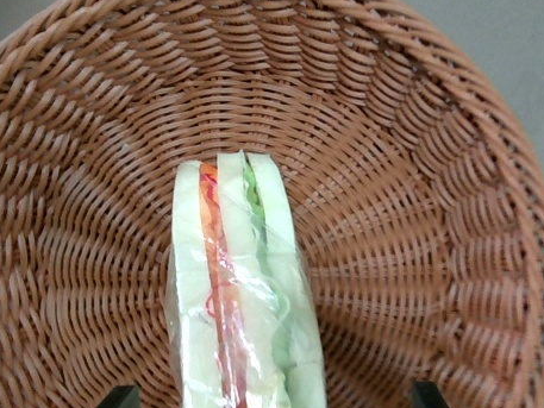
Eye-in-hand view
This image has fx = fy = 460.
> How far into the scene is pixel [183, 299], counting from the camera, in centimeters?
15.8 centimeters
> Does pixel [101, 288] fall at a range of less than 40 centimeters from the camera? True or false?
true
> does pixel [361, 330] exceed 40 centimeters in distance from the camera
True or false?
false
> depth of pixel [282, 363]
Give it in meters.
0.151 meters
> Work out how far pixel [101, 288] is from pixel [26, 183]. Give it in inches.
2.6 inches
